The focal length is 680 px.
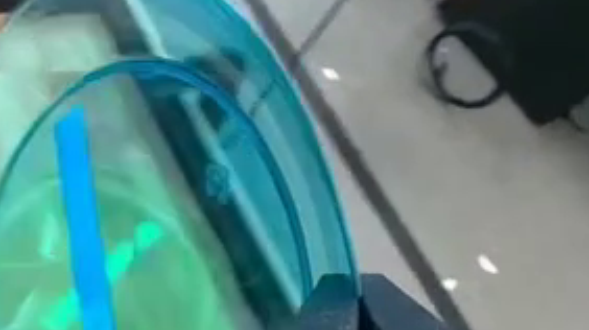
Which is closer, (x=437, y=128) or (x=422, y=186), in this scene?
(x=422, y=186)

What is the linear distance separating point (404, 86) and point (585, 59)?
625 millimetres

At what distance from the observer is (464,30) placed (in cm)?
240.8

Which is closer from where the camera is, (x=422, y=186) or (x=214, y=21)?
(x=214, y=21)

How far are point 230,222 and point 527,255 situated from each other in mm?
2005

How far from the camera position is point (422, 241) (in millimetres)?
1834

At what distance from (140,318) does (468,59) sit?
2476mm

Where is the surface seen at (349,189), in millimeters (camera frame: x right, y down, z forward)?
(148, 66, 1834)

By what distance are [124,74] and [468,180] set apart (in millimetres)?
2020

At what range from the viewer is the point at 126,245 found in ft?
0.505

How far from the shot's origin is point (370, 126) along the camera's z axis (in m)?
2.038

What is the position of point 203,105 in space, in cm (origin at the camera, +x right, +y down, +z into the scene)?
(-2.0, -1.3, 14.9)

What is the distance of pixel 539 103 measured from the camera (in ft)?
7.973

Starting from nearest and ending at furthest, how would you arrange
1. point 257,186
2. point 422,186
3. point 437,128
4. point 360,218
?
point 257,186 → point 360,218 → point 422,186 → point 437,128

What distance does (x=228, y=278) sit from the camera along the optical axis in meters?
0.149

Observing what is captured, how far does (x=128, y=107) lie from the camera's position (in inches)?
6.08

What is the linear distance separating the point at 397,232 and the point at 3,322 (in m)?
1.705

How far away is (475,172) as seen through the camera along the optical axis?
2134mm

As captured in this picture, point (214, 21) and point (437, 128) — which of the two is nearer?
point (214, 21)

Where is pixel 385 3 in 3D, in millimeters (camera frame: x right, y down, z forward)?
(333, -593, 2514)

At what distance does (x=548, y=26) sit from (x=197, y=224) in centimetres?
237.0

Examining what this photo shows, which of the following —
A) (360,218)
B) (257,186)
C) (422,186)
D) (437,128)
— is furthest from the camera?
(437,128)

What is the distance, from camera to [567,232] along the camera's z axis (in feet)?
7.103
